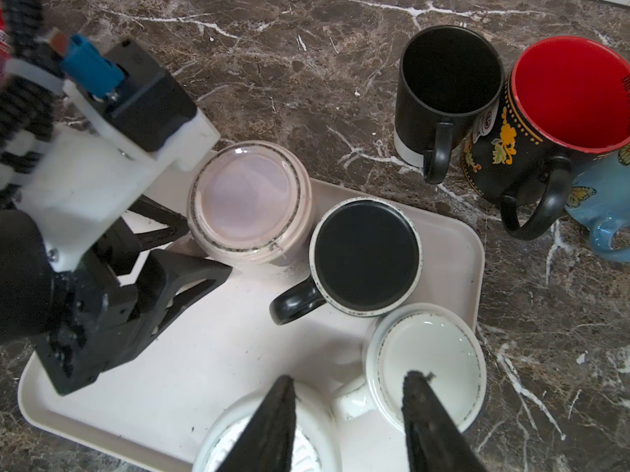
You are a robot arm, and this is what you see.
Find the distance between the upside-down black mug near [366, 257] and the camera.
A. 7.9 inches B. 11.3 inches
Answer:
A
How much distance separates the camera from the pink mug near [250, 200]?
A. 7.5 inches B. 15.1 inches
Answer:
A
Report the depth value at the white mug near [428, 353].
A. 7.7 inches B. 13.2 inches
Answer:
A
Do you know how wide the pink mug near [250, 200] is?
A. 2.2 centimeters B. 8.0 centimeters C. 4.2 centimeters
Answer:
B
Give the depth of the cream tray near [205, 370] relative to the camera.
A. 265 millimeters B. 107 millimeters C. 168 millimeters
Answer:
A
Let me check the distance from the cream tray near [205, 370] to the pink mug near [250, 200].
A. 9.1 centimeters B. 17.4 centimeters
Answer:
B
